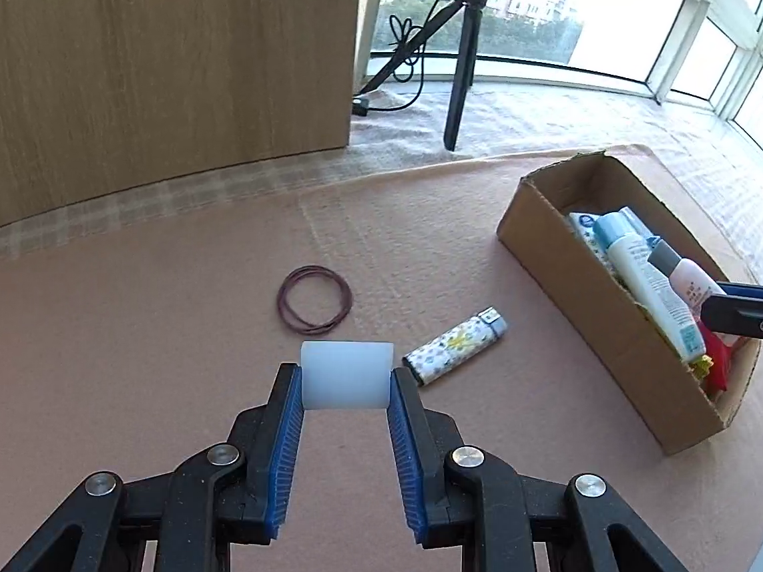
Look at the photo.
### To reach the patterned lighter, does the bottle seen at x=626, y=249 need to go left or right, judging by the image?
left

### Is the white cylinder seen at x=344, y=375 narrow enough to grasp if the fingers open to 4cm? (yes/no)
yes

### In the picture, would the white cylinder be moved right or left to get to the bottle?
right

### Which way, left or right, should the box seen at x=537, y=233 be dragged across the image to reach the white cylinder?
left

